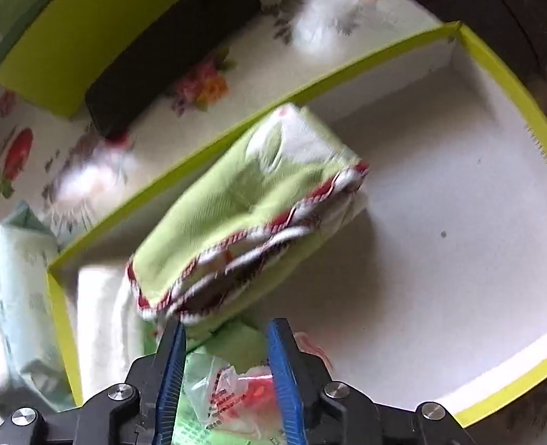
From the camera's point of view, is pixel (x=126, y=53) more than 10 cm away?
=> Yes.
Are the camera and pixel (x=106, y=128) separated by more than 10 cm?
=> Yes.
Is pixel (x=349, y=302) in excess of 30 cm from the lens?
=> No.
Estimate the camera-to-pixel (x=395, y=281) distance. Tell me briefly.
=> From the lens, pixel (x=395, y=281) is about 13.9 cm away.
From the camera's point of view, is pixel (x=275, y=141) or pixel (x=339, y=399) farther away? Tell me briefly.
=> Between pixel (x=339, y=399) and pixel (x=275, y=141), the greater distance from the camera belongs to pixel (x=275, y=141).
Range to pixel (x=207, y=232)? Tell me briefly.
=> The distance from the camera to pixel (x=207, y=232) is 13.1 cm.
